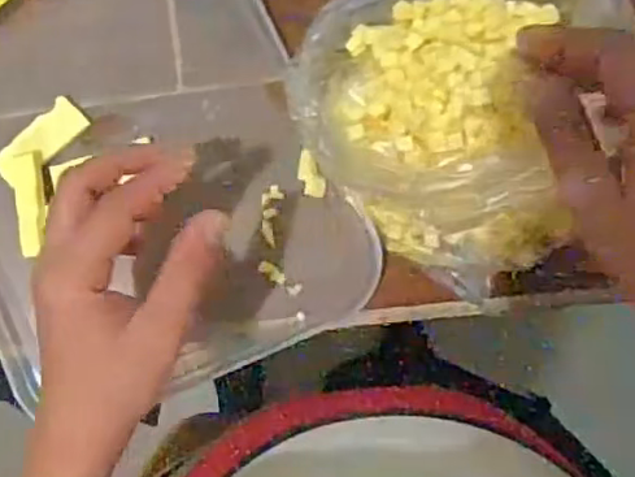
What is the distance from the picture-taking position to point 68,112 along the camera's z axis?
46.5 cm

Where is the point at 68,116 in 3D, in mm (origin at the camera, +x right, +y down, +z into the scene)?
(-163, -80, 465)

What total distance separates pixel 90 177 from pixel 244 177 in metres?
0.160

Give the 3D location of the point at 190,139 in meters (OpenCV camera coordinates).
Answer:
(-0.083, -0.064, 0.472)

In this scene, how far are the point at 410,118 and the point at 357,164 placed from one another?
0.037m

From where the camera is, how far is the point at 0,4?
447mm

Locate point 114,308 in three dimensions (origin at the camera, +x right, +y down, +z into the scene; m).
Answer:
(-0.091, 0.031, 0.325)

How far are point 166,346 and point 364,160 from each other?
163 millimetres

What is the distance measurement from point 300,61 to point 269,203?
0.292 ft

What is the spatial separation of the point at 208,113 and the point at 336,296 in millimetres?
139

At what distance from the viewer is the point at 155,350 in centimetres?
32.8

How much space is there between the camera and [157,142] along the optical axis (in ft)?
1.548

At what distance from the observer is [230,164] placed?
473 mm

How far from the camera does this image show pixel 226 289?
1.536 ft

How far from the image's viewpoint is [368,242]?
472 mm

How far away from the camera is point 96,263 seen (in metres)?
0.321

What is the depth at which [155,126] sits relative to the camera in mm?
474
